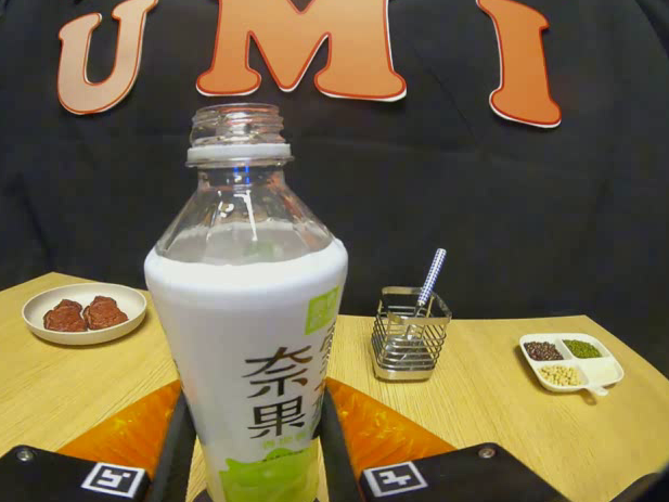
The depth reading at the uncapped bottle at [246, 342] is 0.083 m.
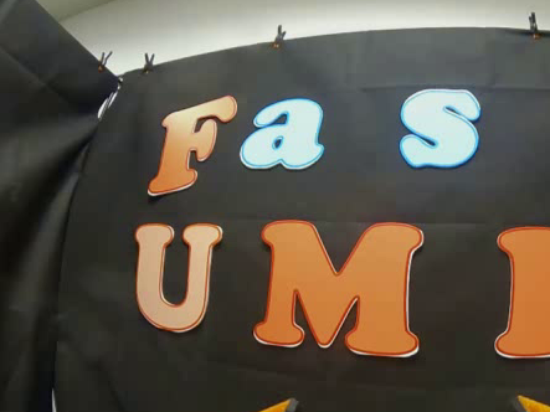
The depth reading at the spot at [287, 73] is 1.170 m.
